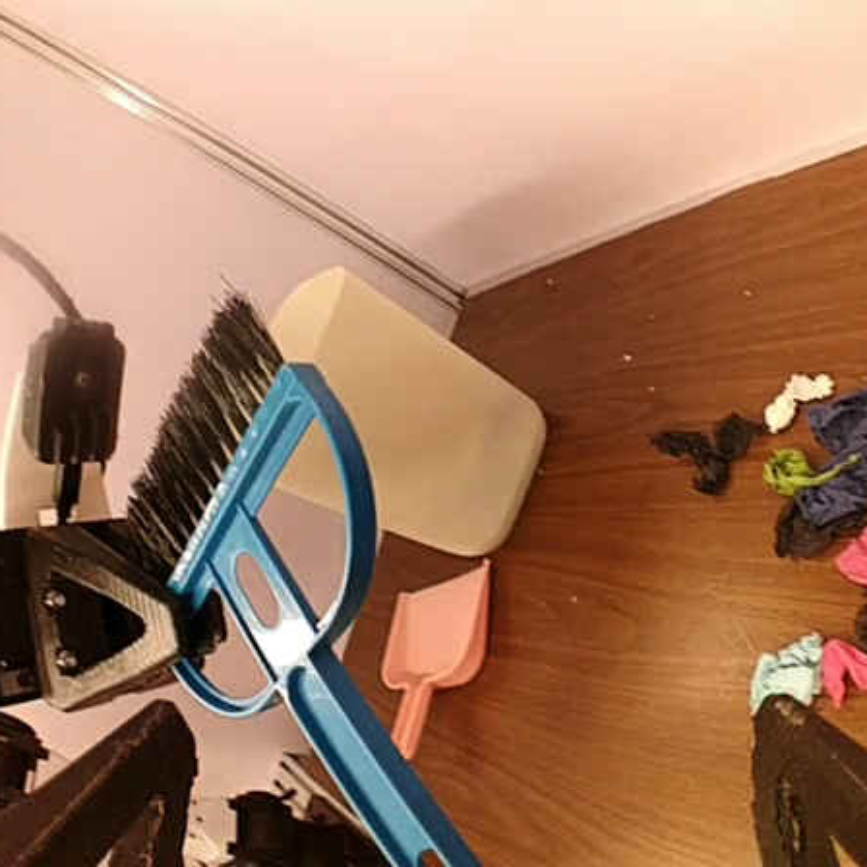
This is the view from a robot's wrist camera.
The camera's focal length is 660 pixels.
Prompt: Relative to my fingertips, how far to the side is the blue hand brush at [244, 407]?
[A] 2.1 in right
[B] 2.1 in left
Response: B

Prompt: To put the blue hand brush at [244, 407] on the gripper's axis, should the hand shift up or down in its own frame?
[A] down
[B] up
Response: B

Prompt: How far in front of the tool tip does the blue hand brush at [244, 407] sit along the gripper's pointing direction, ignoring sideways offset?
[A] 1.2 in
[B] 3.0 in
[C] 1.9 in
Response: B

